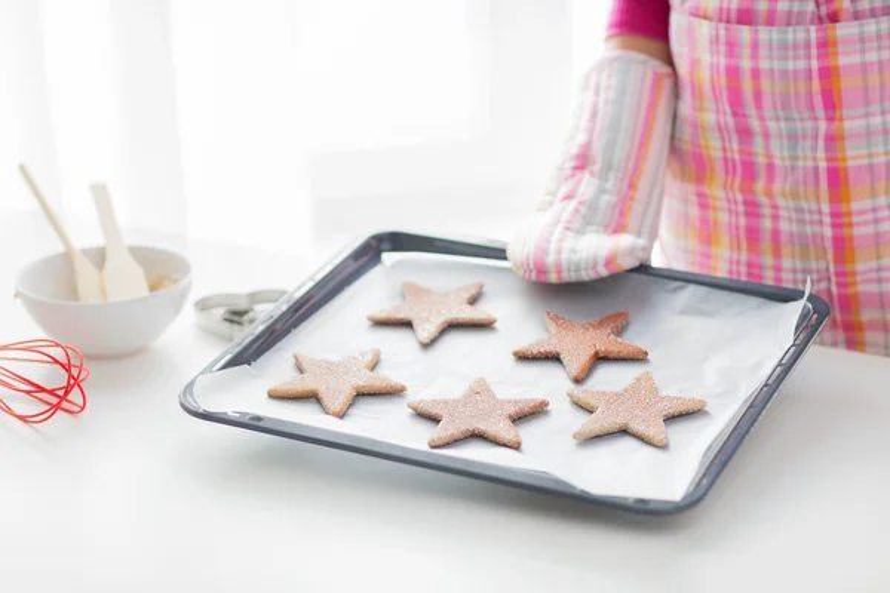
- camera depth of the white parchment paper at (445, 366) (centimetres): 144.6
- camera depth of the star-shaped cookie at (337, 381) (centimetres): 140.6
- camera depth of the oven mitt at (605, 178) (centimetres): 157.1
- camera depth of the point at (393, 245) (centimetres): 163.7
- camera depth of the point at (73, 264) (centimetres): 154.8
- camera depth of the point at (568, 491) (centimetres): 127.2
